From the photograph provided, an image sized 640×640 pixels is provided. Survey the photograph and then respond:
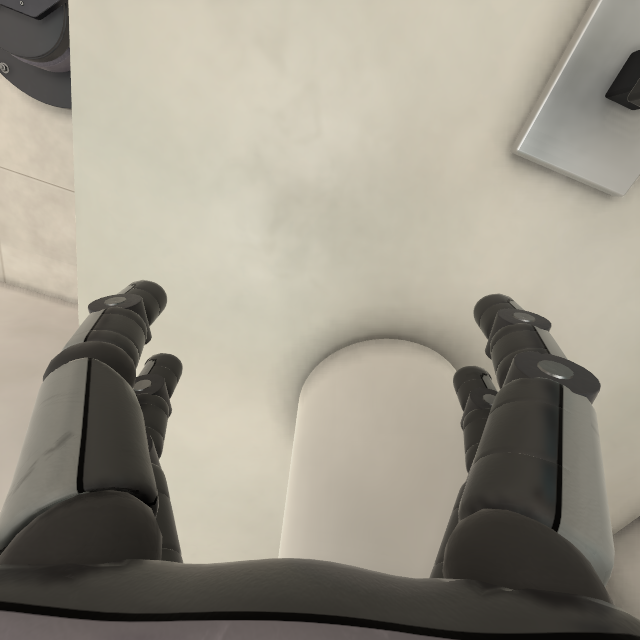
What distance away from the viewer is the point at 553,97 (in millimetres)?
206

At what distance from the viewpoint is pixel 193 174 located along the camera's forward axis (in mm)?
243

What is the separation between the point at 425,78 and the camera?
0.211m

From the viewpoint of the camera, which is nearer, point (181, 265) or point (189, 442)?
point (181, 265)

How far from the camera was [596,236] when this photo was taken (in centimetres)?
25.7

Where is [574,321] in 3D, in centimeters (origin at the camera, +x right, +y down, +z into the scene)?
(25.4, 0.2, 29.3)

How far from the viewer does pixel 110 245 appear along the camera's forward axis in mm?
271

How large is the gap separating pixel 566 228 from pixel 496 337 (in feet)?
0.774

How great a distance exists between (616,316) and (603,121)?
0.182 m

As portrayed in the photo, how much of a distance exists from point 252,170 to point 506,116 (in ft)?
0.651

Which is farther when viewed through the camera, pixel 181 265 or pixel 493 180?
pixel 181 265

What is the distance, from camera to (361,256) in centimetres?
26.9

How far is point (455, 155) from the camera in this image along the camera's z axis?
9.14 inches

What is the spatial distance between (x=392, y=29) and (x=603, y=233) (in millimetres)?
239

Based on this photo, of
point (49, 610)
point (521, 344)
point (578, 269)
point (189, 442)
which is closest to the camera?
point (49, 610)

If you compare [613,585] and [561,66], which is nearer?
[561,66]

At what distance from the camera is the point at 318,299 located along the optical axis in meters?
0.289

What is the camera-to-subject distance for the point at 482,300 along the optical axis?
0.402ft

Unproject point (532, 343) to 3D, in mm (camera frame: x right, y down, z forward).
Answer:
(61, 7, 84)

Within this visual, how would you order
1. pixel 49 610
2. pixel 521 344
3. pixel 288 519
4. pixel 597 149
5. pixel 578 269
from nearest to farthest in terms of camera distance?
1. pixel 49 610
2. pixel 521 344
3. pixel 288 519
4. pixel 597 149
5. pixel 578 269

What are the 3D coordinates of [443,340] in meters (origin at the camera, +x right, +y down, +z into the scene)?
(0.129, 0.021, 0.306)

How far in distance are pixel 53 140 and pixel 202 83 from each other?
1248 mm

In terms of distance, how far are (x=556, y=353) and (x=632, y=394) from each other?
38.8 cm
